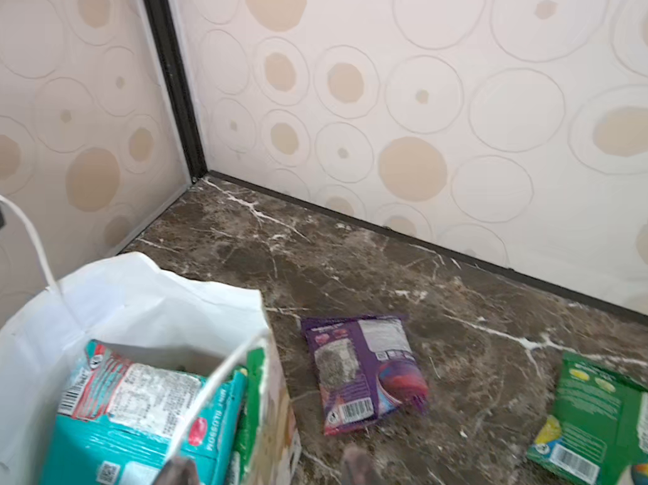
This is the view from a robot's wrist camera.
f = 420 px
[request] Looking through the camera, how would the green tea packet seen at (619, 438) have to move, left/right, up/down and forward/back, to end up at the purple plastic packet seen at (364, 360)? Measure in inches. Positive means right and up and forward. Format: JSON
[reply] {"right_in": -9.1, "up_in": 2.0, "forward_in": 3.2}
[request] In terms of the image's left and right, which way does the teal packet seen at (122, 407) go to reach the green tea packet seen at (619, 438)? Format: JSON
[reply] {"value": "right"}
[request] Is the purple plastic packet seen at (364, 360) wider than 9 inches across? Format: JSON
[reply] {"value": false}
[request] In comparison to the purple plastic packet seen at (364, 360), how is the teal packet seen at (122, 407) placed relative to the camera: closer or farther? Format: JSON
[reply] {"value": "closer"}
